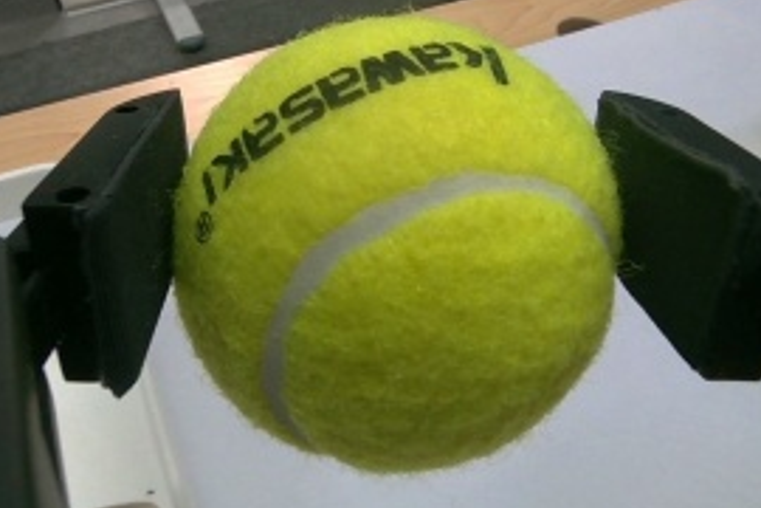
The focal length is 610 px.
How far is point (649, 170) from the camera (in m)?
0.09
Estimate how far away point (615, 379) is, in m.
0.28
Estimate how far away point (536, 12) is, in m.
0.54
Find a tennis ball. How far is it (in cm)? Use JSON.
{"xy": [396, 207], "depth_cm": 5.9}
